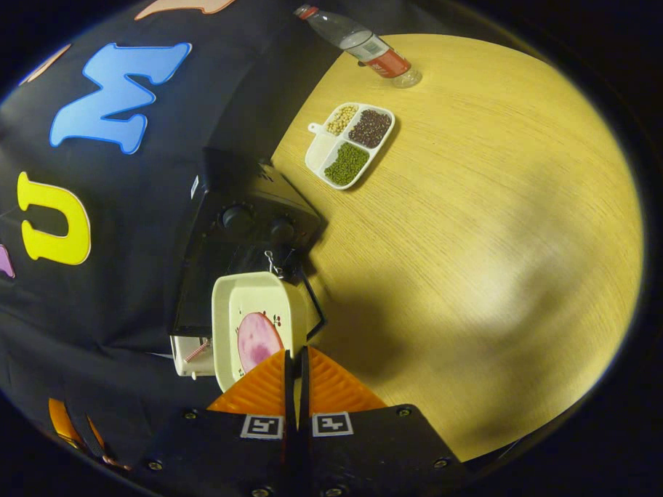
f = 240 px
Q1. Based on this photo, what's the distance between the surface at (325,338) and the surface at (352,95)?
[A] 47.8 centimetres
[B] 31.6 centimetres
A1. [A] 47.8 centimetres

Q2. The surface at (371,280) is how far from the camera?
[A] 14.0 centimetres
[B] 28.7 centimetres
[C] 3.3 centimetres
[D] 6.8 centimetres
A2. [B] 28.7 centimetres

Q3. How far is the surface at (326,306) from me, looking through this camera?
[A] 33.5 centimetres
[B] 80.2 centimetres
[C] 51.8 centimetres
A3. [A] 33.5 centimetres

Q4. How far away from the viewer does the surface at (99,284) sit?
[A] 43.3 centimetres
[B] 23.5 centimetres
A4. [A] 43.3 centimetres

